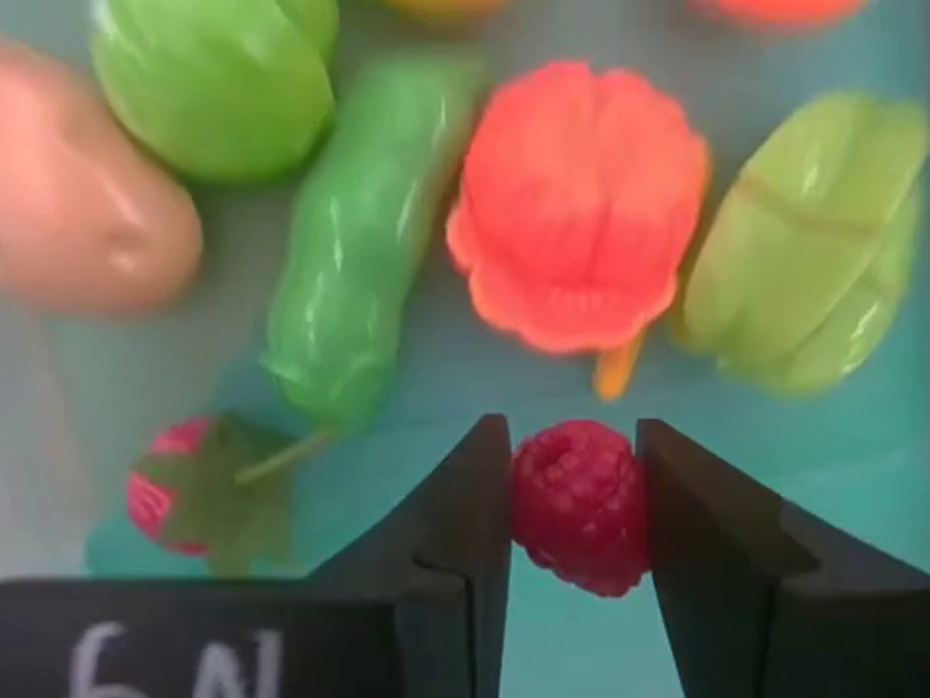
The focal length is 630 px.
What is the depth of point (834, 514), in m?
0.189
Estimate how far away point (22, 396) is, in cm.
15.1
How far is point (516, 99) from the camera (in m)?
0.128
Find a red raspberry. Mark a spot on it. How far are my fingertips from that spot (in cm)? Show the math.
Where the fingertips would meet: pixel (559, 450), depth ≈ 10.9 cm
Red raspberry: pixel (576, 472), depth ≈ 9.3 cm
Forward = object depth − fingertip depth = 9.3 − 10.9 = -1.6 cm
Right of the fingertips ≈ 0.1 cm
Down from the fingertips ≈ 0.1 cm
Total distance = √(forward² + right² + down²) = √((-1.6)² + 0.1² + 0.1²) = 1.6 cm
